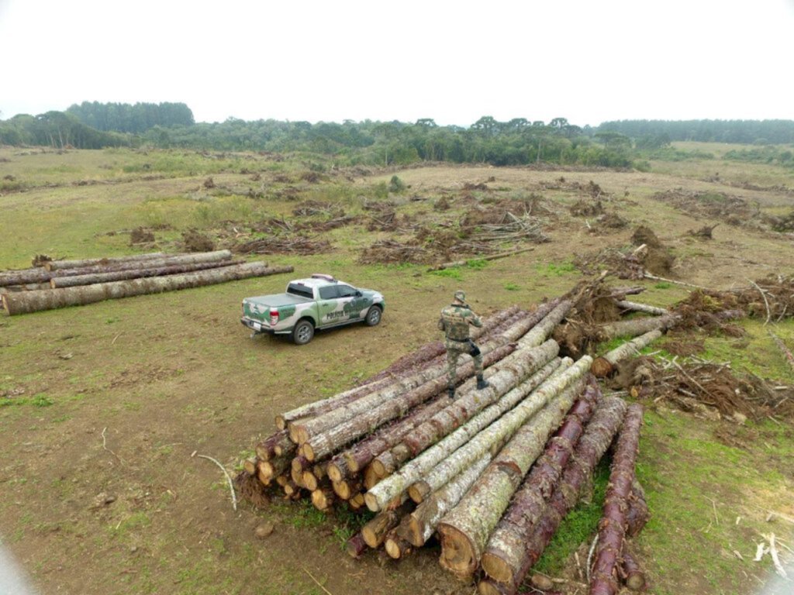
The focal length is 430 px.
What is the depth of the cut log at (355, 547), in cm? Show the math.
Endpoints: (363, 538), (347, 554)
Real span ≈ 28.9 cm
Span in pixels = √((363 − 347)² + (554 − 538)²) = 23 px
Distance = focal length × real span / span in pixels = 430 × 28.9 / 23 = 540.3 cm
